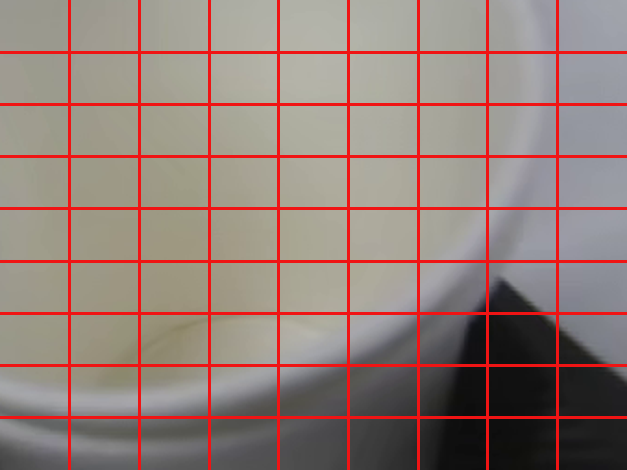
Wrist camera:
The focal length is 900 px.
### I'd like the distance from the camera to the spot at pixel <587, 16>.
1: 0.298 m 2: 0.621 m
1

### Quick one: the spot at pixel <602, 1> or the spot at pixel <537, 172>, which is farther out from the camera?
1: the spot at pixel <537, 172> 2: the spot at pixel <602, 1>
2

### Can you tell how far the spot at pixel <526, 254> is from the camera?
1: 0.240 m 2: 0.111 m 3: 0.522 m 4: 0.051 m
1

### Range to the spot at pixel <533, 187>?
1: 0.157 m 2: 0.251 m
2

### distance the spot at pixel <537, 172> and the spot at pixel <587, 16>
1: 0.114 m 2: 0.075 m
2

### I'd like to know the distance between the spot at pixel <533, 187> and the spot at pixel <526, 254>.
0.021 m

